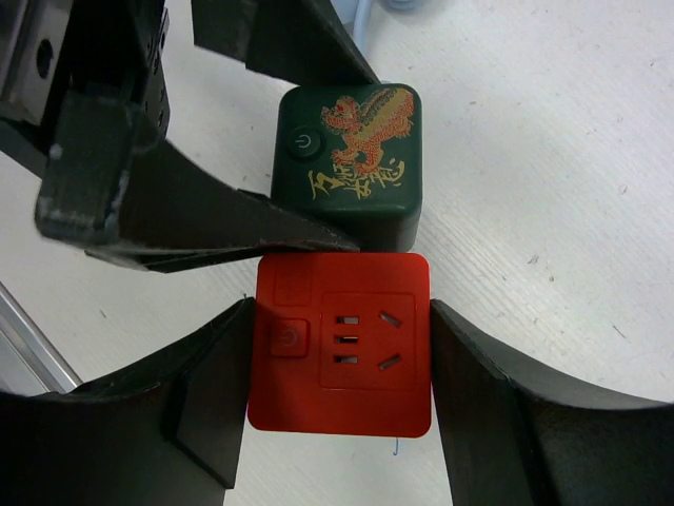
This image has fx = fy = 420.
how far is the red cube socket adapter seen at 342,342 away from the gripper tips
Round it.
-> 2 cm.
